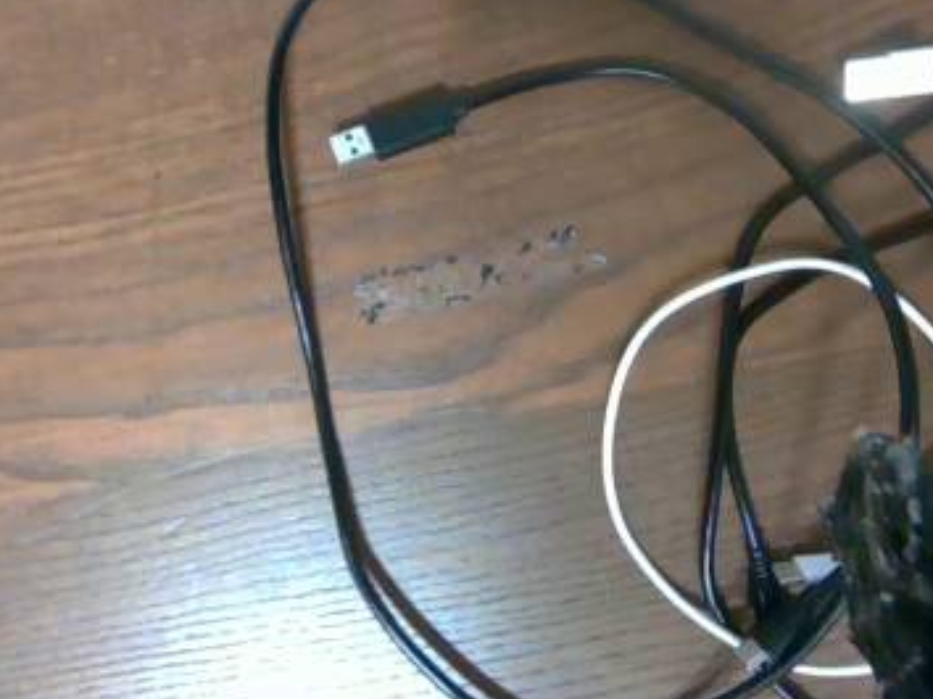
Prompt: gripper pushed 47 centimetres where it points... still short of the small white plug @ [889, 75]?
Response: No.

Prompt: Compared with the jaws, is the small white plug @ [889, 75] on the left or the right? Reply in plain English.
Response: Should be right.

Prompt: If I want the jaws centered on the small white plug @ [889, 75] vertically in the wrist view, how far up or down do I go? Reply in plain English.
Response: Target offset 0.4 centimetres up.

